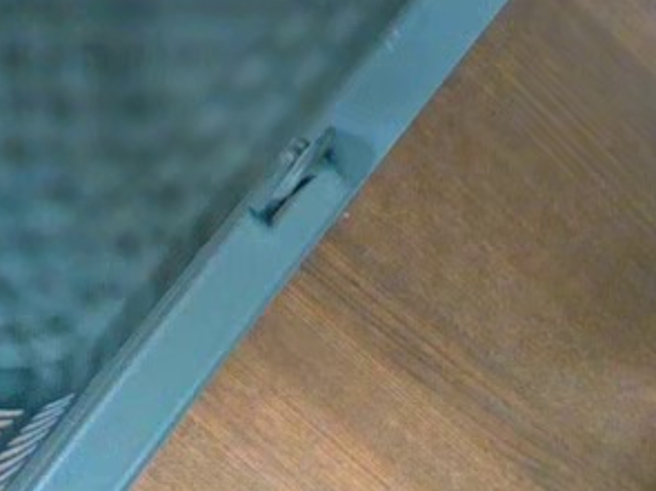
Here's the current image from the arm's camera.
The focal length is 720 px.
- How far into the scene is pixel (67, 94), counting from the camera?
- about 15.8 inches
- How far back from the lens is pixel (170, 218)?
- about 15.7 inches
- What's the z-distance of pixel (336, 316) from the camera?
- about 17.2 inches
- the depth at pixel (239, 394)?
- about 16.5 inches
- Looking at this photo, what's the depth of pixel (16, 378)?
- about 14.7 inches
